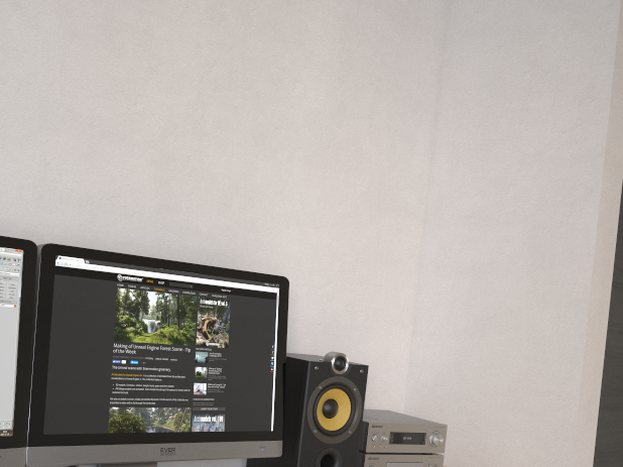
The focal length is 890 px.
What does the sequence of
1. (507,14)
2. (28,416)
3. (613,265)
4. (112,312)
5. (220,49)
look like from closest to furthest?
1. (28,416)
2. (112,312)
3. (220,49)
4. (613,265)
5. (507,14)

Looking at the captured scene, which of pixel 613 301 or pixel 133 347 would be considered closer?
pixel 133 347

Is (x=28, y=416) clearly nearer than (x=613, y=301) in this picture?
Yes

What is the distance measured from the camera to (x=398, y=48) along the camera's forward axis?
9.61 feet

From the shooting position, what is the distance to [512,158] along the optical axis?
114 inches

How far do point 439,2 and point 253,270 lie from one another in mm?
1243

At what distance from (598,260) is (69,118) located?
161cm

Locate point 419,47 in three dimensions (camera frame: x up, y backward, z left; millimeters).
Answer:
(614, -3022, -357)

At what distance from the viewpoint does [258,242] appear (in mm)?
2465

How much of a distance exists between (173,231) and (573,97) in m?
1.34

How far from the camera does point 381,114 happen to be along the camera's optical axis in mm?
2873

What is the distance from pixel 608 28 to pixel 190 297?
1.55 m

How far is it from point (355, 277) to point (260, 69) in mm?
736

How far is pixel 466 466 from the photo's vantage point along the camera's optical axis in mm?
2852

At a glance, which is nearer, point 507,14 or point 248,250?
point 248,250

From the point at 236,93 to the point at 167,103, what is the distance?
9.5 inches

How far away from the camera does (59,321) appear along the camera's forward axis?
185 centimetres

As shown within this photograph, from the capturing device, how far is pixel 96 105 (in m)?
2.04

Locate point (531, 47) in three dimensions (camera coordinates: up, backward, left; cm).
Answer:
(59, -291, -70)

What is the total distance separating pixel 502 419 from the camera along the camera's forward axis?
2798 millimetres

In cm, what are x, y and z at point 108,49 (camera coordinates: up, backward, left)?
(42, -206, 47)

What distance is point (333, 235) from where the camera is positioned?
107 inches

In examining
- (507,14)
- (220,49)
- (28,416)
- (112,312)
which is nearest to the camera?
(28,416)
